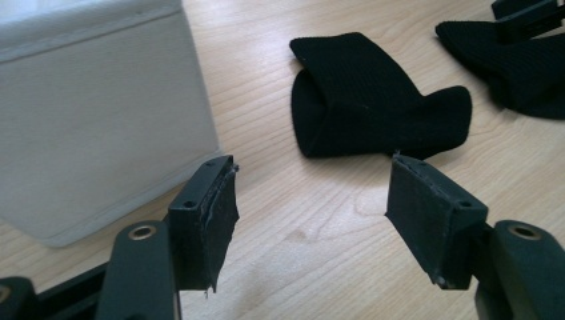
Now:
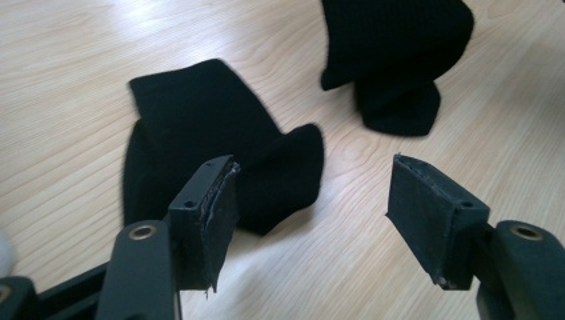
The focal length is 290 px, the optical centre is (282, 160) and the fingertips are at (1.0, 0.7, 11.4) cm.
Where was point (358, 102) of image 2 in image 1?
[485, 83]
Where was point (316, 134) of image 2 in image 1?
[465, 93]
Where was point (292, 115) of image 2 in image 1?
[425, 84]
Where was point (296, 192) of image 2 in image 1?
[445, 135]
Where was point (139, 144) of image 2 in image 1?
[304, 87]
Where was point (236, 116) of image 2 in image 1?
[384, 76]
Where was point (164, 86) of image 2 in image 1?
[320, 46]
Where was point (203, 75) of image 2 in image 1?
[350, 42]
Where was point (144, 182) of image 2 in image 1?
[314, 113]
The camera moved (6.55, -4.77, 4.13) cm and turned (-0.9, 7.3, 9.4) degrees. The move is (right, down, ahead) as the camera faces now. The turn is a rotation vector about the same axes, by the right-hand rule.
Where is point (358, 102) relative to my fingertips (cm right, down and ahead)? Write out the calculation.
In image 1: (485, 83)
Lens distortion: small
With the camera's turn undone = (485, 83) rotated by (0.9, -7.3, -9.4) degrees = (421, 57)
Parallax in x = 421 − 358 = 63 px
Pixels from centre = 421 − 282 = 139 px
Depth = (focal length × move right − pixels from centre × move ahead) ÷ parallax = (290 × 6.55 − 139 × 4.13) ÷ 63 = (1899.5 − 574.07) ÷ 63 = 1325.43 ÷ 63 = 21.0 cm
Right of the camera = (x − centre x) × depth ÷ focal length = (358 − 282) × 21.0 ÷ 290 = 5.5 cm
Down from the camera = (y − centre y) × depth ÷ focal length = (102 − 160) × 21.0 ÷ 290 = -4.2 cm
From the fingertips = (right, down, depth) − fingertips = (5.5, -4.2, 21.0) − (1.0, 0.7, 11.4) = (4.5, -4.9, 9.6) cm
Between the fingers? no
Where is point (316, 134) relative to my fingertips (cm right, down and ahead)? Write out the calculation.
In image 1: (465, 93)
Lens distortion: small
With the camera's turn undone = (465, 93) rotated by (0.9, -7.3, -9.4) degrees = (405, 68)
Parallax in x = 405 − 316 = 89 px
Pixels from centre = 405 − 282 = 123 px
Depth = (focal length × move right − pixels from centre × move ahead) ÷ parallax = (290 × 6.55 − 123 × 4.13) ÷ 89 = (1899.5 − 507.99) ÷ 89 = 1391.51 ÷ 89 = 15.6 cm
Right of the camera = (x − centre x) × depth ÷ focal length = (316 − 282) × 15.6 ÷ 290 = 1.8 cm
Down from the camera = (y − centre y) × depth ÷ focal length = (134 − 160) × 15.6 ÷ 290 = -1.4 cm
From the fingertips = (right, down, depth) − fingertips = (1.8, -1.4, 15.6) − (1.0, 0.7, 11.4) = (0.8, -2.1, 4.2) cm
Between the fingers? no
